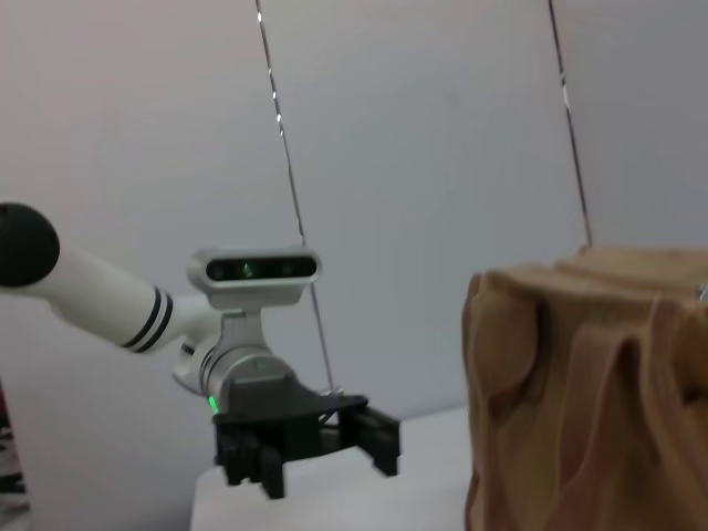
(1) Please tell me the depth of the spot at 670,76 as seen from the camera. Roughly is fine.
Solution: 0.79m
(2) Estimate the camera's range to the spot at 204,462. Roughly is fine.
Solution: 0.85m
(3) From this vantage point, how far off is the spot at 555,414? Roughly is fine.
Solution: 0.37m
(4) How far off is the spot at 466,149 from whoever took this picture? Roughly is fine.
Solution: 0.91m
